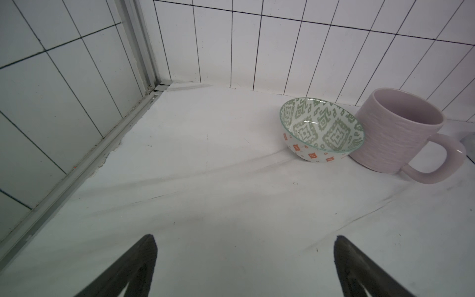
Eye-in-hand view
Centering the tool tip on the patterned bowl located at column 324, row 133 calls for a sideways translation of 5 inches right.
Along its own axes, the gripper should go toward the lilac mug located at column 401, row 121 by 7 inches right and 1 inch up.
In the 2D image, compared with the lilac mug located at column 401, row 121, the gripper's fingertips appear lower.
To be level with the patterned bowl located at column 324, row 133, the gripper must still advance 7 inches.
